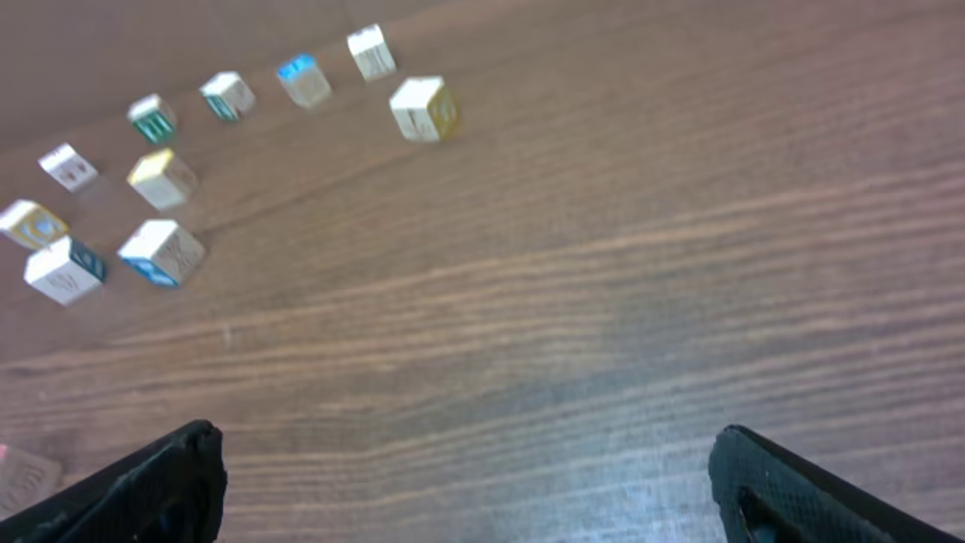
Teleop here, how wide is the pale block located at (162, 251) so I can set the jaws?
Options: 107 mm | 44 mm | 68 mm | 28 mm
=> 44 mm
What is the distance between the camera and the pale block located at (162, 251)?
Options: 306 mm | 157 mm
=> 306 mm
